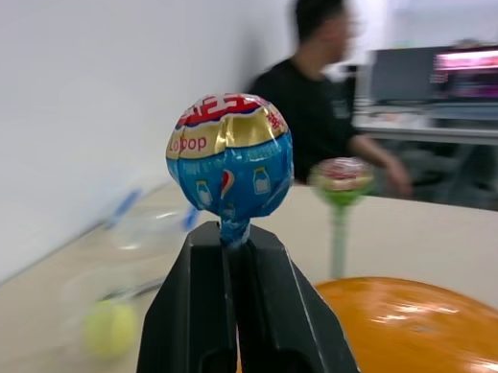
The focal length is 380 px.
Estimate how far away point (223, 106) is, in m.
0.087
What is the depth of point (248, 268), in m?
0.078
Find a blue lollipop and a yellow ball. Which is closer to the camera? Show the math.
Blue lollipop: pixel (228, 150), depth ≈ 8.1 cm
Yellow ball: pixel (109, 328), depth ≈ 40.6 cm
Compare the depths: 8.1 < 40.6
Answer: blue lollipop
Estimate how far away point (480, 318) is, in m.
0.168
